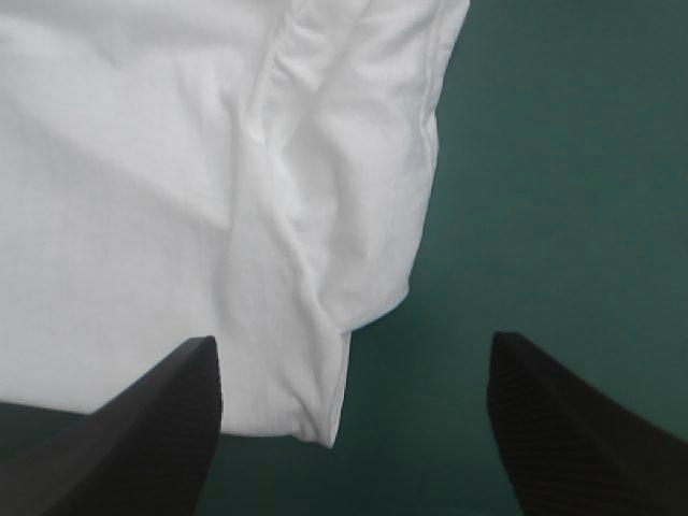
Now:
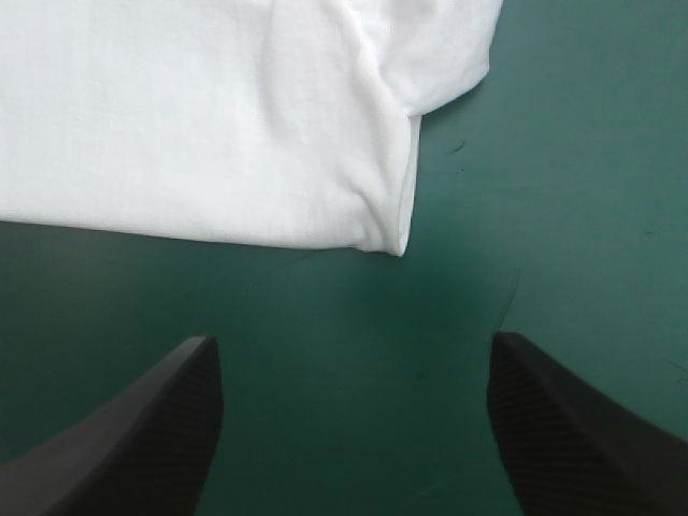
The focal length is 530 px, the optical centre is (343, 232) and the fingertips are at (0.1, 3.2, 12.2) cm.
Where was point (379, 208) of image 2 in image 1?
[313, 412]
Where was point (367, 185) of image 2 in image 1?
[303, 390]
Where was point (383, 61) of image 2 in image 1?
[321, 288]
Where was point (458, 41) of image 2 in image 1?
[383, 279]
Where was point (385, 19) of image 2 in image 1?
[324, 251]
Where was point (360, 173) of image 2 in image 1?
[298, 378]
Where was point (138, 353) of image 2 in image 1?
out of view
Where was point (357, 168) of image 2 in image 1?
[296, 373]
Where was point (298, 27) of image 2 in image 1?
[251, 251]
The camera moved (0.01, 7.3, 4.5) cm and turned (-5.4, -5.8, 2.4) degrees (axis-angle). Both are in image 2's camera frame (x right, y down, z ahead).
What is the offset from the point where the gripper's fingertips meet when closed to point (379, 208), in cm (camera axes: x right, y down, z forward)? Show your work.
In image 1: (313, 412)
Lens distortion: small
With the camera's turn undone = (313, 412) rotated by (5.4, 5.8, -2.4) degrees = (373, 358)
Parallax in y = 358 − 208 = 150 px
Pixels from centre = 358 − 232 = 126 px
Depth = (focal length × move down − pixels from centre × move ahead) / parallax = (530 × 7.3 − 126 × 4.5) / 150 = (3869 − 567) / 150 = 3302 / 150 = 22.0 cm
Right of the camera = (x − centre x) × depth / focal length = (379 − 343) × 22.0 / 530 = 1.5 cm
Down from the camera = (y − centre y) × depth / focal length = (208 − 232) × 22.0 / 530 = -1.0 cm
Offset = (right, down, depth) − fingertips = (1.5, -1.0, 22.0) − (0.1, 3.2, 12.2) = (1.4, -4.2, 9.8) cm
Would closing now pinch that exact spot? no
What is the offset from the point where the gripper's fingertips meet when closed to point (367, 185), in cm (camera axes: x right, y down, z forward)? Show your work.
In image 1: (303, 390)
Lens distortion: small
With the camera's turn undone = (303, 390) rotated by (5.4, 5.8, -2.4) degrees = (363, 337)
Parallax in y = 337 − 185 = 152 px
Pixels from centre = 337 − 232 = 105 px
Depth = (focal length × move down − pixels from centre × move ahead) / parallax = (530 × 7.3 − 105 × 4.5) / 152 = (3869 − 472.5) / 152 = 3396.5 / 152 = 22.3 cm
Right of the camera = (x − centre x) × depth / focal length = (367 − 343) × 22.3 / 530 = 1.0 cm
Down from the camera = (y − centre y) × depth / focal length = (185 − 232) × 22.3 / 530 = -2.0 cm
Offset = (right, down, depth) − fingertips = (1.0, -2.0, 22.3) − (0.1, 3.2, 12.2) = (0.9, -5.2, 10.1) cm
Would closing now pinch that exact spot? no
